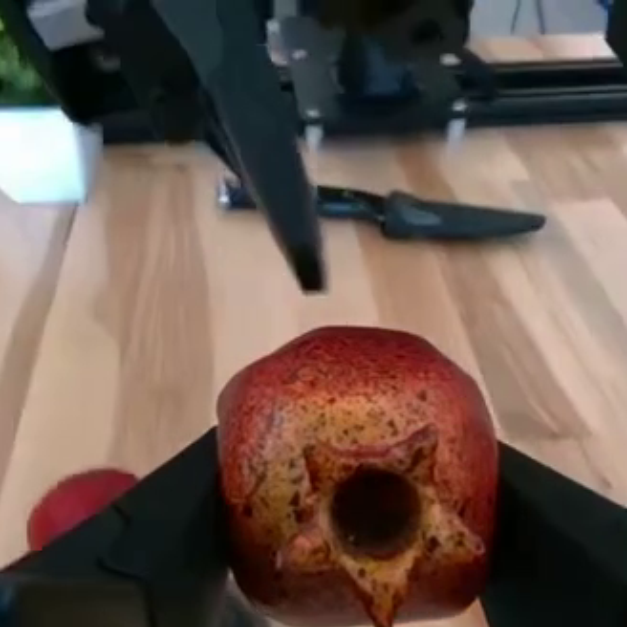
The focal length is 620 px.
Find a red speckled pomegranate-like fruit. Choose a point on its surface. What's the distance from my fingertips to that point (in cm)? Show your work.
Where the fingertips would meet: at (348, 454), depth ~ 10.9 cm
Red speckled pomegranate-like fruit: at (356, 431), depth ~ 7.5 cm
Forward = object depth - fingertip depth = 7.5 - 10.9 = -3.4 cm
Right of the fingertips ~ -0.2 cm
Down from the fingertips ~ -0.9 cm
Straight-line distance = sqrt(forward**2 + right**2 + down**2) = sqrt((-3.4)**2 + (-0.2)**2 + (-0.9)**2) = 3.5 cm
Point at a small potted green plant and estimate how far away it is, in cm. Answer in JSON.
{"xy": [39, 151], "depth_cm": 37.8}
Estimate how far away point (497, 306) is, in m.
0.338
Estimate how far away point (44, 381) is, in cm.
30.3
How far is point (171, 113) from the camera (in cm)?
14.3
